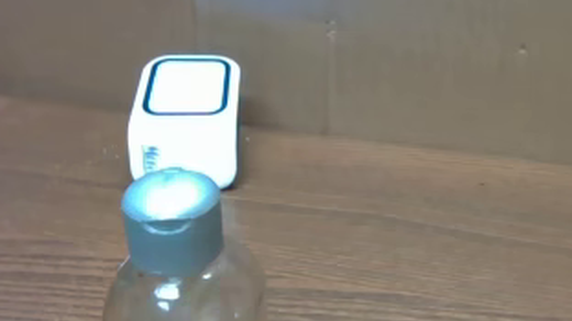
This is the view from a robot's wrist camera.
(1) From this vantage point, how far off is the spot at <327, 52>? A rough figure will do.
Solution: 62 cm
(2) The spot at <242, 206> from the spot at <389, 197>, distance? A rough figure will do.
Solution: 13 cm
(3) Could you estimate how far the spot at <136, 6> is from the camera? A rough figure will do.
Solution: 68 cm
